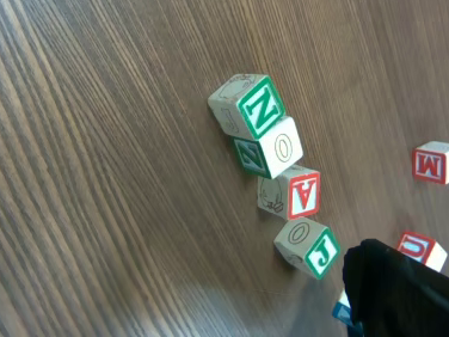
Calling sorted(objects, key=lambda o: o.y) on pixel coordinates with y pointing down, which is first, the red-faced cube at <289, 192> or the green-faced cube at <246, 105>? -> The green-faced cube
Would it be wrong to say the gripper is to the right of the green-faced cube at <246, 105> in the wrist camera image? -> Yes
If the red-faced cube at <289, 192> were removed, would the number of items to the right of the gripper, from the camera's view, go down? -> Yes
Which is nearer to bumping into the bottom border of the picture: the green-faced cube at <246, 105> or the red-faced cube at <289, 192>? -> The red-faced cube
